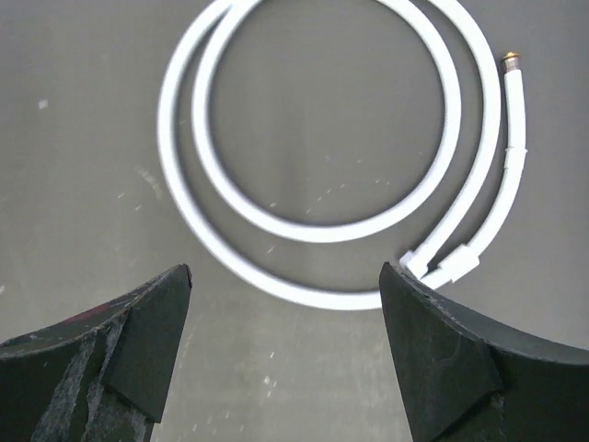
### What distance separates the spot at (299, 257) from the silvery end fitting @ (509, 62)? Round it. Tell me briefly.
It's about 27 cm.

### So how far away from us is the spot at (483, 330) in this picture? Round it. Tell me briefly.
Maybe 8 cm.

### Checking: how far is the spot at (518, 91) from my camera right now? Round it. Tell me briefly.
Depth: 33 cm.

